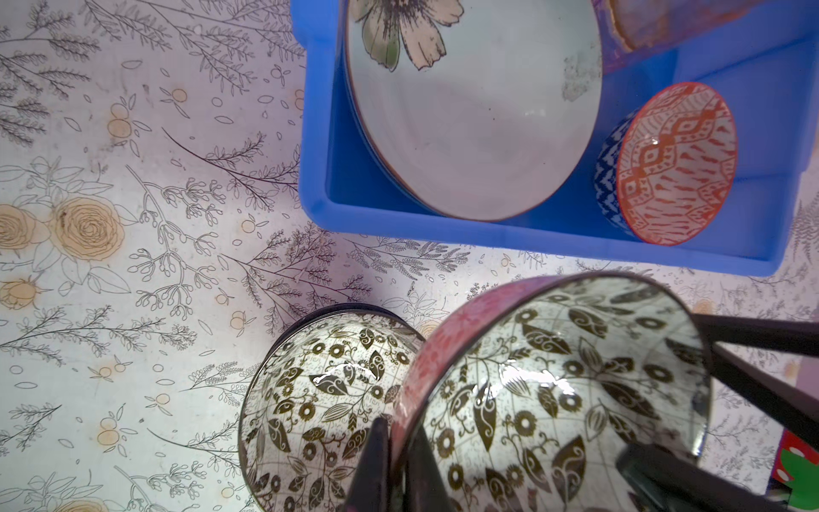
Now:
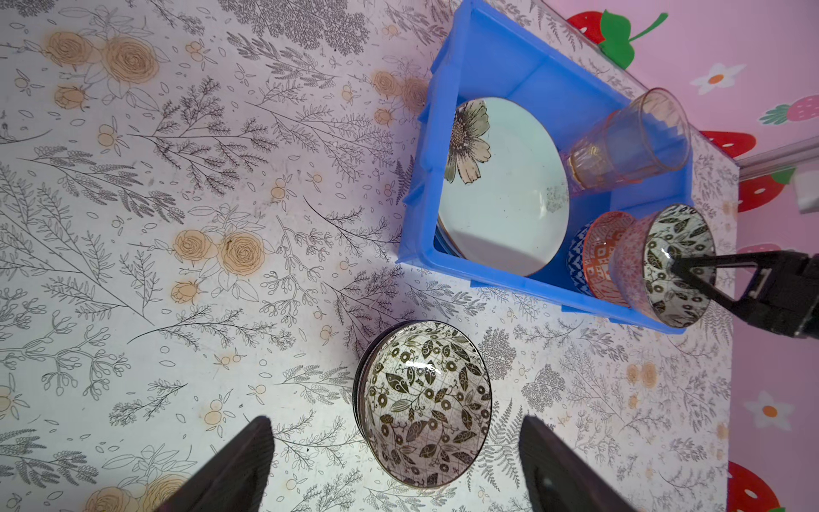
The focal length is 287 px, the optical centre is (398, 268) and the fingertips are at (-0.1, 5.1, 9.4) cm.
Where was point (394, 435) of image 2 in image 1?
[324, 454]
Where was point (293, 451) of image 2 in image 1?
[222, 460]
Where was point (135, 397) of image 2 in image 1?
out of view
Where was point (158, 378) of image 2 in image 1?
[19, 403]
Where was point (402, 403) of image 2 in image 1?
[338, 409]
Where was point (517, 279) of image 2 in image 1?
[489, 229]
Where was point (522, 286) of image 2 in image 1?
[499, 237]
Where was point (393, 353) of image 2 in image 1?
[316, 349]
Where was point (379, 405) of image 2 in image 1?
[302, 419]
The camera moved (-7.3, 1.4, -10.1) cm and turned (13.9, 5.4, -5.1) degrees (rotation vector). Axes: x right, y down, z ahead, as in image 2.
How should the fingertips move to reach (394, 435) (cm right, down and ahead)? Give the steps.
In image 1: (324, 454)
Lens distortion: small
With the camera's turn undone = (324, 454) rotated by (-13.9, -5.4, 5.1) degrees = (249, 573)
Disparity in x = 249 - 394 = -145 px
Pixels from centre = 249 - 398 = -149 px
Depth = (focal length · move right - pixels from centre · move ahead) / disparity = (287 · (-7.3) - (-149) · (-10.1)) / (-145) = (-2095.1 - 1504.9) / (-145) = -3600 / (-145) = 24.8 cm
Right of the camera ≈ -0.3 cm
Down from the camera ≈ 13.5 cm
From the fingertips = (right, down, depth) - fingertips = (-0.3, 13.5, 24.8) - (-0.1, 5.1, 9.4) = (-0.2, 8.4, 15.4) cm
Between the fingers? no
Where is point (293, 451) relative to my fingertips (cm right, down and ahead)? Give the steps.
In image 1: (222, 460)
Lens distortion: small
With the camera's turn undone = (222, 460) rotated by (-13.9, -5.4, 5.1) degrees = (107, 581)
Disparity in x = 107 - 293 = -186 px
Pixels from centre = 107 - 398 = -291 px
Depth = (focal length · move right - pixels from centre · move ahead) / disparity = (287 · (-7.3) - (-291) · (-10.1)) / (-186) = (-2095.1 - 2939.1) / (-186) = -5034.2 / (-186) = 27.1 cm
Right of the camera ≈ -9.8 cm
Down from the camera ≈ 16.1 cm
From the fingertips = (right, down, depth) - fingertips = (-9.8, 16.1, 27.1) - (-0.1, 5.1, 9.4) = (-9.7, 11.0, 17.7) cm
Between the fingers? no
